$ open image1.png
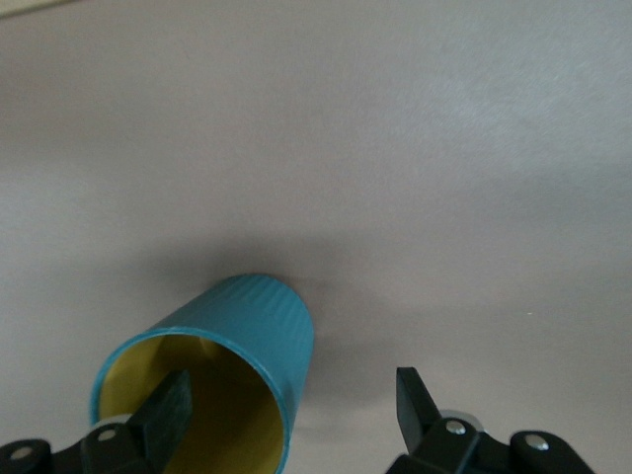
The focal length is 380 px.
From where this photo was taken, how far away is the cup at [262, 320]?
Around 6.6 inches

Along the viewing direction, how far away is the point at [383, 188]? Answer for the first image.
Around 8.6 inches

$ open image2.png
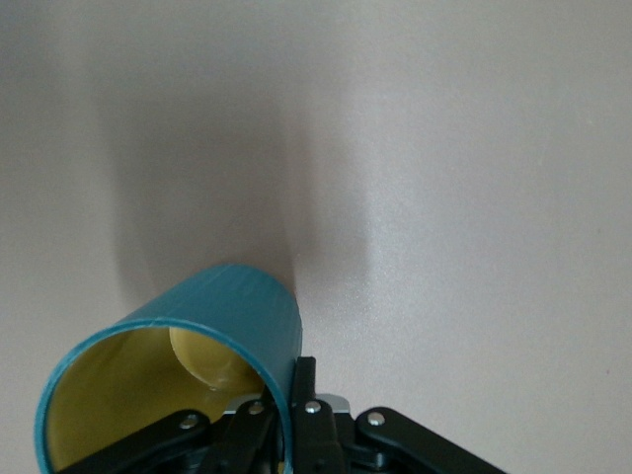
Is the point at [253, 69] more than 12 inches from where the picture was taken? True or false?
False

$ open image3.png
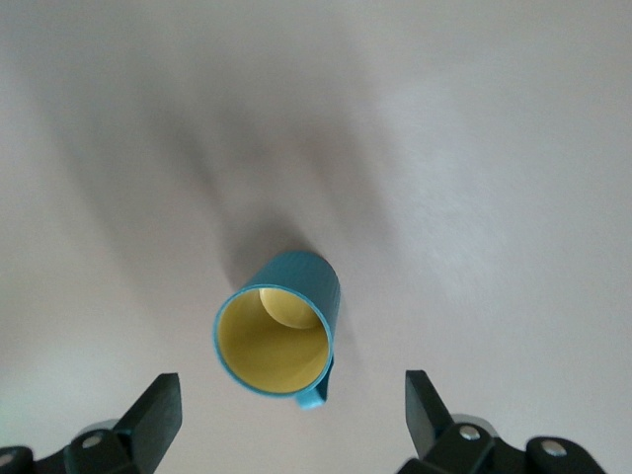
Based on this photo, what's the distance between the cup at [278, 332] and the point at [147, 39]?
Around 10.5 inches

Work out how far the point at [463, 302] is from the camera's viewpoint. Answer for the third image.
Around 12.7 inches

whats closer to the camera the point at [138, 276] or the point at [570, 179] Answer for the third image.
The point at [570, 179]

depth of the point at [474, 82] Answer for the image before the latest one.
Around 7.6 inches

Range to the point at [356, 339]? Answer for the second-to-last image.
Around 8.5 inches

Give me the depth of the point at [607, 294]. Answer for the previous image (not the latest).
Around 8.4 inches

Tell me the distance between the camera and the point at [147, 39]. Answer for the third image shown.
Around 12.3 inches

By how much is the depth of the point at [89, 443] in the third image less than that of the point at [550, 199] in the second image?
4.0 inches

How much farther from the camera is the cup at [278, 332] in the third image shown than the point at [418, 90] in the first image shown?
4.6 inches

